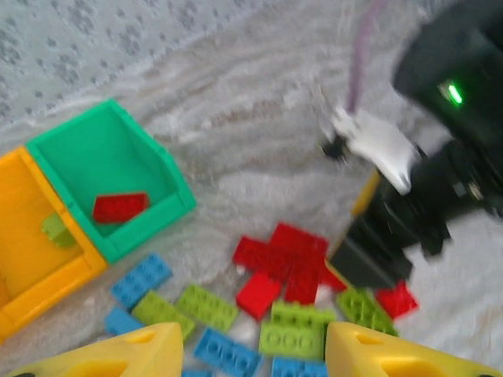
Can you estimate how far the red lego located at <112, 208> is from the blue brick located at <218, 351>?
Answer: Around 214 mm.
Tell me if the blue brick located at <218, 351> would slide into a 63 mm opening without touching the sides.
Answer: Yes
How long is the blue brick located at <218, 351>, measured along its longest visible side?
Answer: It measures roughly 62 mm.
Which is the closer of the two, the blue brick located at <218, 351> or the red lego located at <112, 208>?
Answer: the blue brick
